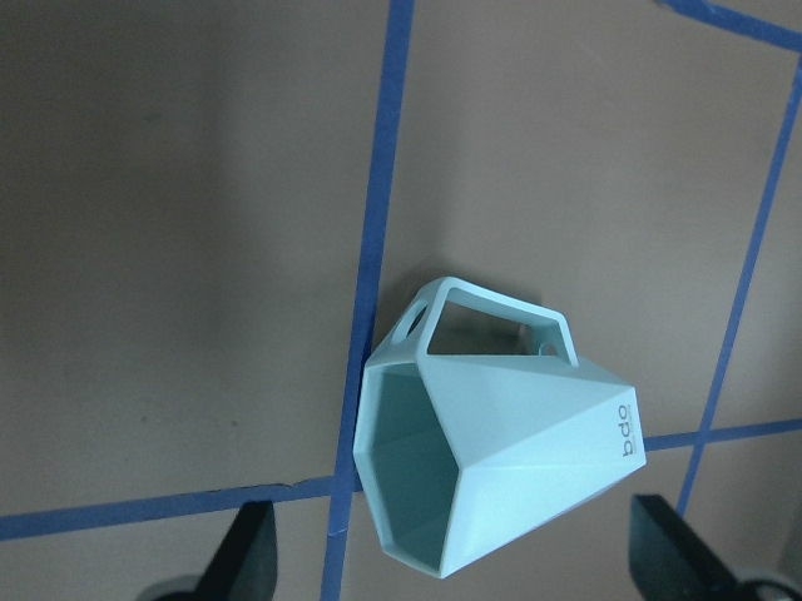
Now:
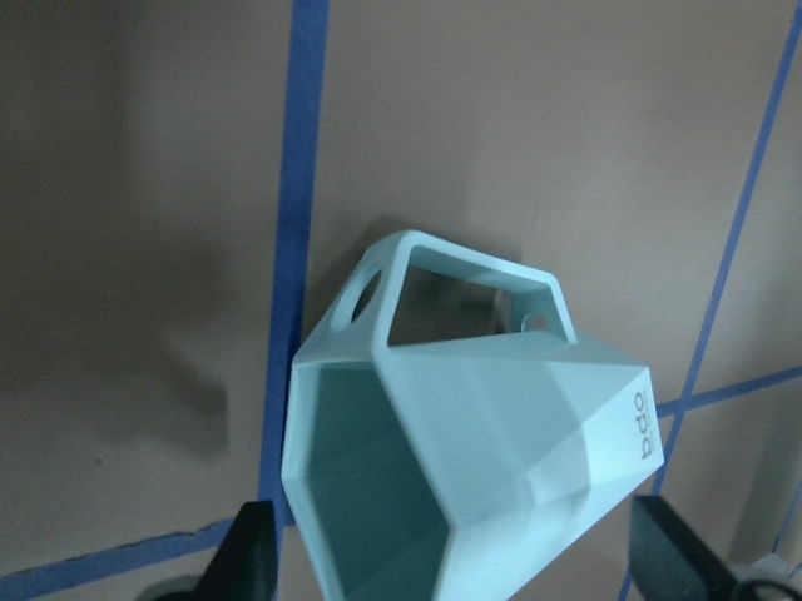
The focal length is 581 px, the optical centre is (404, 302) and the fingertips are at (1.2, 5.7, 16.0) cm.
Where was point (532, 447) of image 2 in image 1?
[525, 429]
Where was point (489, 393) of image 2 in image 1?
[498, 391]
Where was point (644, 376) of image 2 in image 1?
[630, 393]
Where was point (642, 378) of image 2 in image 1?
[627, 395]
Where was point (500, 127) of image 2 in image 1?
[523, 203]
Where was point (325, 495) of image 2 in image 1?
[384, 468]
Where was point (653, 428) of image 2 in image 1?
[635, 435]
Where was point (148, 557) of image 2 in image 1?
[260, 498]
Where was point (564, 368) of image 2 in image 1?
[561, 381]
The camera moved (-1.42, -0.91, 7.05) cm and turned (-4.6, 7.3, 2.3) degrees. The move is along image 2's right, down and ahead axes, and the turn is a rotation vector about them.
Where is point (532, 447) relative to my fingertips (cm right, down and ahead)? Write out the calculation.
Same point in image 1: (525, 429)
Lens distortion: small
Corrected for the turn = (525, 429) rotated by (4.6, -7.3, -2.3) degrees = (452, 376)
Parallax in x = 452 − 532 = -80 px
Pixels from centre = 452 − 404 = 48 px
Depth = (focal length × move right − pixels from centre × move ahead) / parallax = (581 × (-1.42) − 48 × 7.05) / (-80) = (-825.02 − 338.4) / (-80) = -1163.42 / (-80) = 14.5 cm
Right of the camera = (x − centre x) × depth / focal length = (532 − 404) × 14.5 / 581 = 3.2 cm
Down from the camera = (y − centre y) × depth / focal length = (447 − 302) × 14.5 / 581 = 3.6 cm
From the fingertips = (right, down, depth) − fingertips = (3.2, 3.6, 14.5) − (1.2, 5.7, 16.0) = (2.0, -2.1, -1.5) cm
Between the fingers? no
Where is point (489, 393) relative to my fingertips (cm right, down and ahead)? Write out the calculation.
Same point in image 1: (498, 391)
Lens distortion: small
Corrected for the turn = (498, 391) rotated by (4.6, -7.3, -2.3) degrees = (425, 341)
Parallax in x = 425 − 489 = -64 px
Pixels from centre = 425 − 404 = 21 px
Depth = (focal length × move right − pixels from centre × move ahead) / parallax = (581 × (-1.42) − 21 × 7.05) / (-64) = (-825.02 − 148.05) / (-64) = -973.07 / (-64) = 15.2 cm
Right of the camera = (x − centre x) × depth / focal length = (489 − 404) × 15.2 / 581 = 2.2 cm
Down from the camera = (y − centre y) × depth / focal length = (393 − 302) × 15.2 / 581 = 2.4 cm
From the fingertips = (right, down, depth) − fingertips = (2.2, 2.4, 15.2) − (1.2, 5.7, 16.0) = (1.0, -3.3, -0.8) cm
Between the fingers? no
